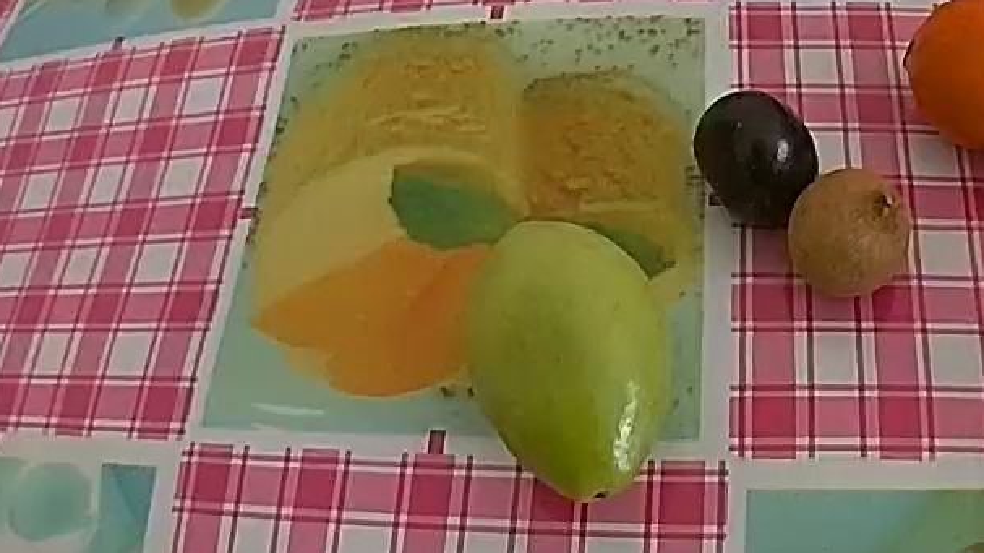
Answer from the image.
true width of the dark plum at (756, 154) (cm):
2.7
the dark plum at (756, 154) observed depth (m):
0.200
